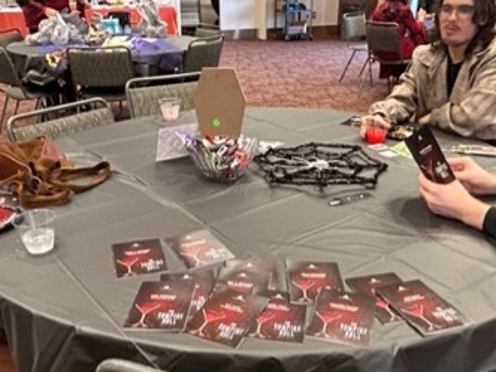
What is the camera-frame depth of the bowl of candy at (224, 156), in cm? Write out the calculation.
Edge pixels: (185, 145), (257, 147)
Real size parallel to the image plane ~ 22.3 cm
Apparent size = sqrt((257 - 185)**2 + (147 - 145)**2) = 72 px
Focal length ~ 520 px
Depth = focal length * real size / apparent size = 520 * 22.3 / 72 = 161.1 cm
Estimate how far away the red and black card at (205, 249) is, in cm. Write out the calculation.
Edge pixels: (167, 240), (235, 257)
Real size parallel to the image plane ~ 16.5 cm
Apparent size = sqrt((235 - 167)**2 + (257 - 240)**2) = 70 px
Depth = focal length * real size / apparent size = 520 * 16.5 / 70 = 122.6 cm
